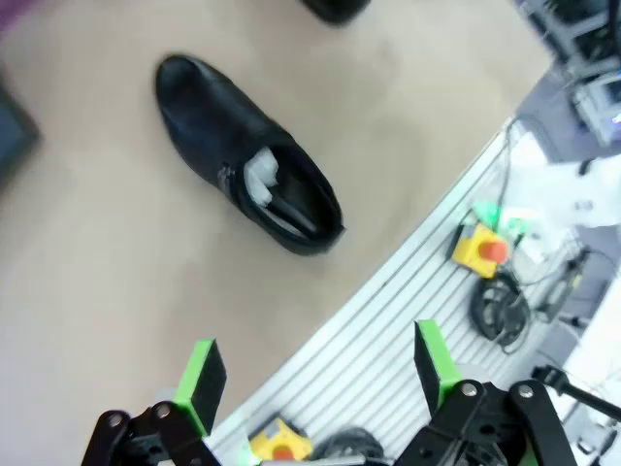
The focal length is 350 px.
**Question:** Give your best guess for how wide the shoe located at (236, 148) is. [cm] Round it.
**Answer:** Approximately 8 cm.

